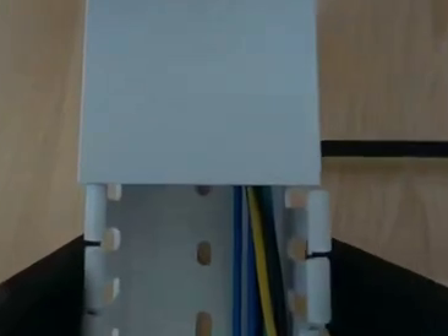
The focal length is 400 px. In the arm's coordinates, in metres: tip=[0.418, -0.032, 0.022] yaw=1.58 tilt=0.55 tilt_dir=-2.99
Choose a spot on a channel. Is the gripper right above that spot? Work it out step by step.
Channel: at (198, 275)
Where the gripper would land: (207, 250)
Offset right in the image ≈ -0.003 m
Offset up in the image ≈ -0.007 m
Image right, in the arm's axes = (cos(yaw), sin(yaw)) = (cos(1.58), sin(1.58)) = (-0.009, 1.000)
Image up, in the arm's axes = (-sin(yaw), cos(yaw)) = (-1.000, -0.009)
Move = offset right × image right + offset up × image up = -0.003 × (-0.009, 1.000) + (-0.007) × (-1.000, -0.009) = (0.007, -0.003) m
Target = tip + move = (0.418, -0.032) + (0.007, -0.003) = (0.425, -0.035) m
Length of the move = √(0.007² + (-0.003)²) = 0.008 m
Lined up (within 0.02 m)? 0.008 < 0.02, so yes
